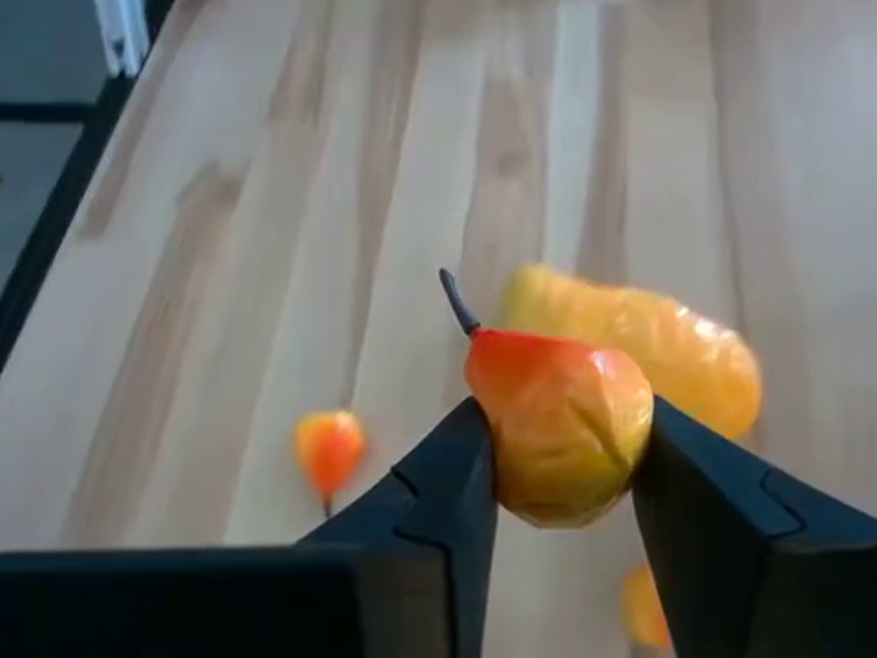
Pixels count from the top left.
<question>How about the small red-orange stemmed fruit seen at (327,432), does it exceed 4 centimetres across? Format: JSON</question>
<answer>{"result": false}</answer>
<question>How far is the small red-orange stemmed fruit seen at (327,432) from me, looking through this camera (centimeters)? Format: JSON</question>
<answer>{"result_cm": 25.3}</answer>
